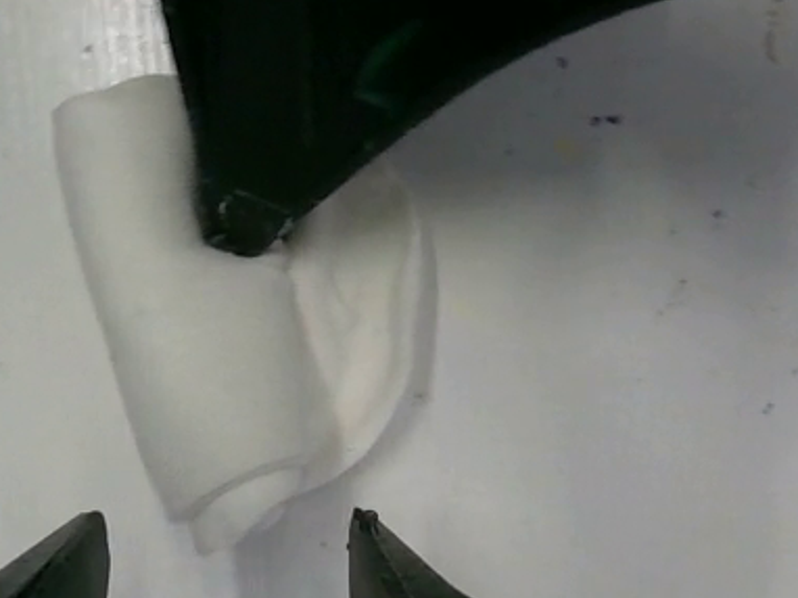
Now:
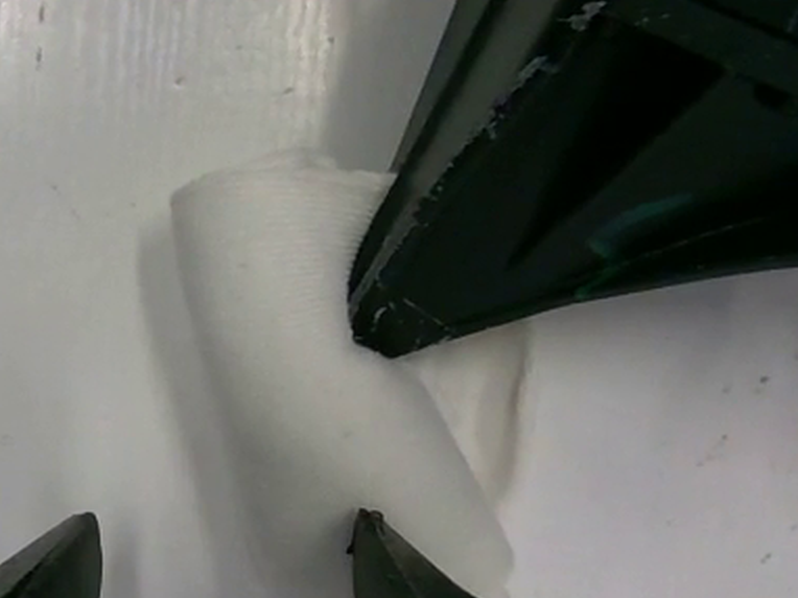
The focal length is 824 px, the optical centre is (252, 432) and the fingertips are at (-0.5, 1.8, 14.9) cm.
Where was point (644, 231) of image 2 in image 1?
[397, 66]
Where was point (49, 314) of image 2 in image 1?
[19, 258]
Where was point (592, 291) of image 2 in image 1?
[378, 140]
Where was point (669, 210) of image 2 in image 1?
[407, 38]
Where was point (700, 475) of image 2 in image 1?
[663, 325]
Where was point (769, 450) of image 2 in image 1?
[742, 289]
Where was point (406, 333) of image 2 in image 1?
[252, 224]
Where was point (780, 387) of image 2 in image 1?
[738, 220]
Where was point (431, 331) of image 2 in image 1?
[273, 217]
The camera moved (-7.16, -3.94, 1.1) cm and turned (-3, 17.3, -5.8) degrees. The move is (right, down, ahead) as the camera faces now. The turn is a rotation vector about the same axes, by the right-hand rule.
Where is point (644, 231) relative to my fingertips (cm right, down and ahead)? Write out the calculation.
Same point in image 1: (397, 66)
Lens distortion: small
With the camera's turn undone = (397, 66) rotated by (3, -17.3, 5.8) degrees = (186, 23)
Parallax in x = 186 - 644 = -458 px
Pixels from centre = 186 - 252 = -66 px
Depth = (focal length * move right - pixels from centre * move ahead) / parallax = (824 * (-7.16) - (-66) * 1.1) / (-458) = (-5899.84 - (-72.6)) / (-458) = -5827.24 / (-458) = 12.7 cm
Right of the camera = (x - centre x) * depth / focal length = (644 - 252) * 12.7 / 824 = 6.0 cm
Down from the camera = (y - centre y) * depth / focal length = (231 - 432) * 12.7 / 824 = -3.1 cm
From the fingertips = (right, down, depth) - fingertips = (6.0, -3.1, 12.7) - (-0.5, 1.8, 14.9) = (6.5, -4.9, -2.2) cm
If I closed now, would that point be between the fingertips? no
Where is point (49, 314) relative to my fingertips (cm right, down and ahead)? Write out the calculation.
Same point in image 1: (19, 258)
Lens distortion: small
With the camera's turn undone = (19, 258) rotated by (3, -17.3, 5.8) degrees = (-265, 143)
Parallax in x = -265 - 49 = -314 px
Pixels from centre = -265 - 252 = -517 px
Depth = (focal length * move right - pixels from centre * move ahead) / parallax = (824 * (-7.16) - (-517) * 1.1) / (-314) = (-5899.84 - (-568.7)) / (-314) = -5331.14 / (-314) = 17.0 cm
Right of the camera = (x - centre x) * depth / focal length = (49 - 252) * 17.0 / 824 = -4.2 cm
Down from the camera = (y - centre y) * depth / focal length = (314 - 432) * 17.0 / 824 = -2.4 cm
From the fingertips = (right, down, depth) - fingertips = (-4.2, -2.4, 17.0) - (-0.5, 1.8, 14.9) = (-3.7, -4.2, 2.1) cm
If I closed now, would that point be between the fingertips? no
